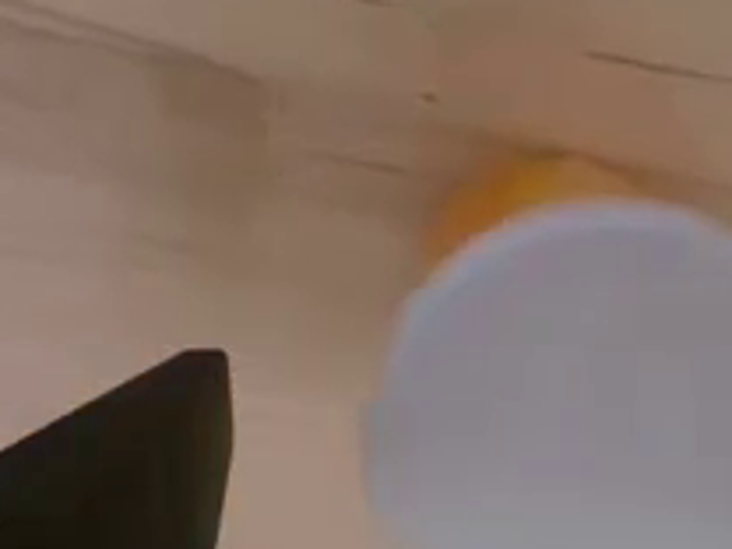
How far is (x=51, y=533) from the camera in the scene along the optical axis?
0.238 ft

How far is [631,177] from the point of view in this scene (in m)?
0.16

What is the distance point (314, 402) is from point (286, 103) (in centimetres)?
4.5

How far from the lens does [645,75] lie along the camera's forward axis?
16.0 cm

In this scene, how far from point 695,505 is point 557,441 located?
0.044 feet

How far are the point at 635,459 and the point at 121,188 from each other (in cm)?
9.5

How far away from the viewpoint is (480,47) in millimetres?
161

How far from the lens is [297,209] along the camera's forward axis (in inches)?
6.62

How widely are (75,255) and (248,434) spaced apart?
0.04 meters

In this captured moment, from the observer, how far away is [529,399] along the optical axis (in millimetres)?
100

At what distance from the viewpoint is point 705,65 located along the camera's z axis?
0.16 m

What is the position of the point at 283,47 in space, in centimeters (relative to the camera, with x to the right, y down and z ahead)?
(-1.2, -3.3, 16.3)

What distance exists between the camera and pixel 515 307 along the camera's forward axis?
99mm

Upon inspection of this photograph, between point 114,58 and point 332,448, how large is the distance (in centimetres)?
6.6

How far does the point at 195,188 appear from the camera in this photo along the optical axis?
0.17 metres

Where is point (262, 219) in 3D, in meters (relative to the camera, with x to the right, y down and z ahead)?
(-0.015, -0.008, 0.169)

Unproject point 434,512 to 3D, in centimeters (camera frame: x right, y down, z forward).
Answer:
(0.6, 2.1, 10.3)

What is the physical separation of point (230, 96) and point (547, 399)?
0.270 feet
